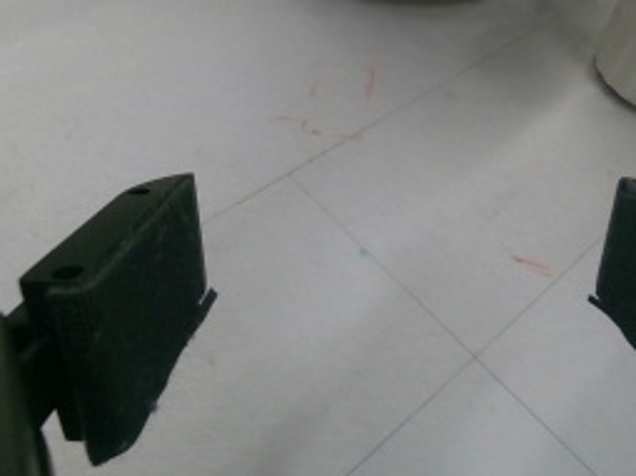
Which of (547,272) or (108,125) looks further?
(108,125)

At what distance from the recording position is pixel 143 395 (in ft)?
0.27

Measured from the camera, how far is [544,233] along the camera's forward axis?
0.19 m

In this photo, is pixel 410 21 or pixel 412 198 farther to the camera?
pixel 410 21

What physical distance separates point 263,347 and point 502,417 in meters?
0.07

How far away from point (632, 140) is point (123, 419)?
218 millimetres

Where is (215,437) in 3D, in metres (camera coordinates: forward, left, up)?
(0.146, 0.027, -0.054)

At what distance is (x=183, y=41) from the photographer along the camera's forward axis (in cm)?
24.2

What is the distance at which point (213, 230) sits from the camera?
0.19 m

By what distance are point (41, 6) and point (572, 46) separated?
241 mm

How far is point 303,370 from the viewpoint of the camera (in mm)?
157

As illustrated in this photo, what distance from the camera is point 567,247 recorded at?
183 millimetres

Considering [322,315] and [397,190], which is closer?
[322,315]

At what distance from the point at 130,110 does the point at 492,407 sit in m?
0.17

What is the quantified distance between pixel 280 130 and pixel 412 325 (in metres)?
0.09

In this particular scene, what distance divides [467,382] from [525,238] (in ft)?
0.20

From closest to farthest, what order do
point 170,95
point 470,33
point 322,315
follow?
point 322,315 → point 170,95 → point 470,33

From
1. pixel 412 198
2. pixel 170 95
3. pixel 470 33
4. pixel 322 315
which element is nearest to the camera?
pixel 322 315

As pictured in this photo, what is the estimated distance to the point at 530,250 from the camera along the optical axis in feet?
0.60

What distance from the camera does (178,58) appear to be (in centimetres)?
23.6

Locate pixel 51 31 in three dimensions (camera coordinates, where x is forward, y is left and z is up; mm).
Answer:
(244, 112, 88)

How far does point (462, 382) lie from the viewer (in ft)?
0.51

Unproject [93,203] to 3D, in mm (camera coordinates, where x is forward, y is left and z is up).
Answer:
(191, 75, 12)
